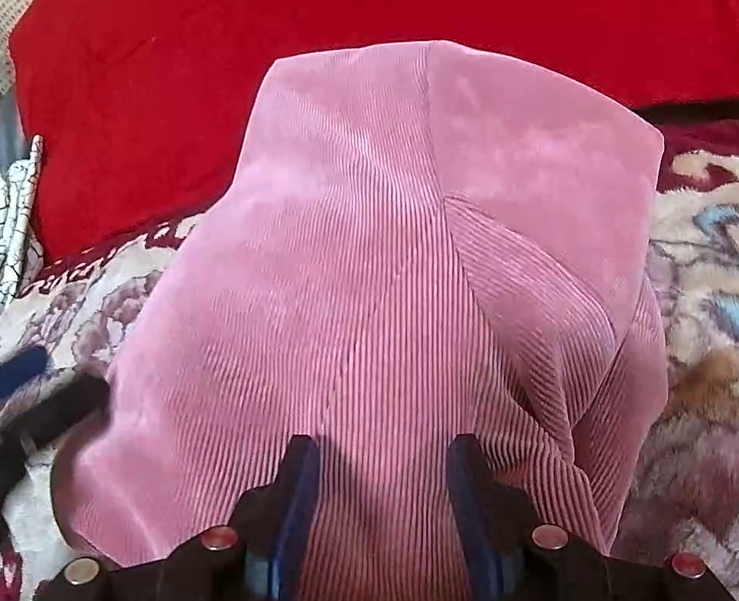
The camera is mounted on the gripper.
Say the depth of the spot at <4, 119>. Round it. Write numbers in words.
Ninety centimetres
Can you tell if the spot at <706, 236> is closer to the camera than the spot at <565, 419>?
No
How far does the camera sit from the spot at <179, 520>? Round it. Write numbers in words.
Twelve centimetres
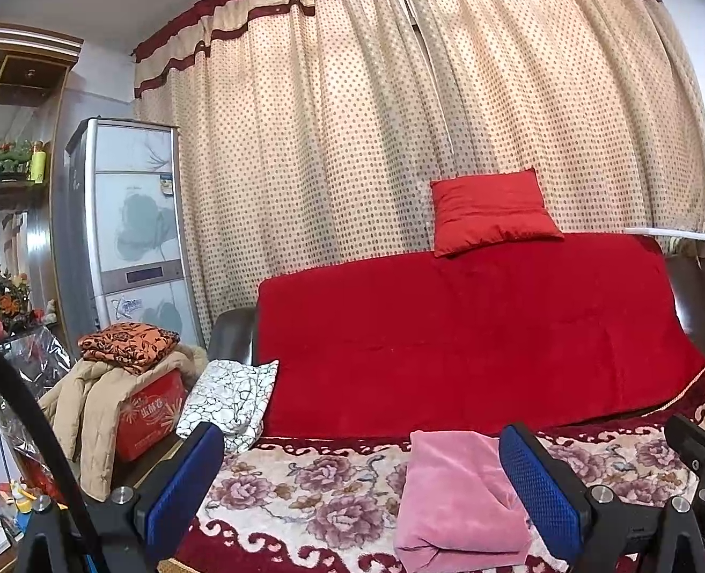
Say the depth of the spot at <294, 440>. Round it. Write numbers in words.
Eighty-two centimetres
Can you tell if the spot at <496, 420> is closer to the camera than the spot at <401, 291>?
Yes
How far does the camera sit from the spot at <424, 382>? Round it. Write numbers in words.
Eighty-one centimetres
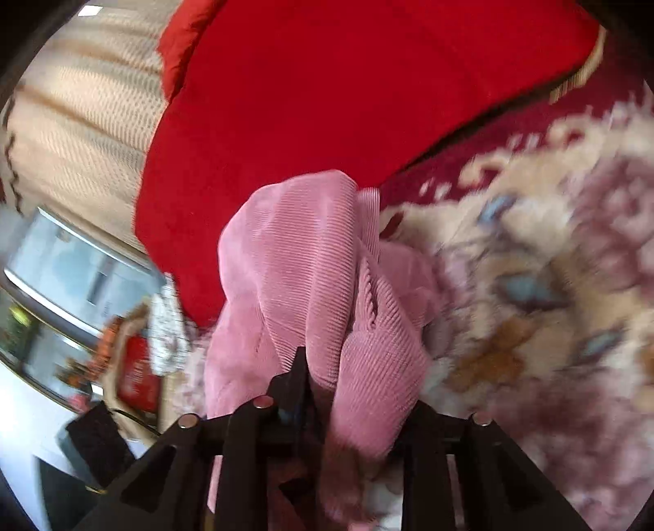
Say the depth of the spot at <265, 120>. Round it. Write numbers in words.
Thirty-three centimetres
Can you tell if the spot at <448, 217> is closer to the camera than the spot at <321, 294>?
No
How far does the camera sit from the spot at <461, 115>? Round it. Write numbers in words.
Twenty centimetres
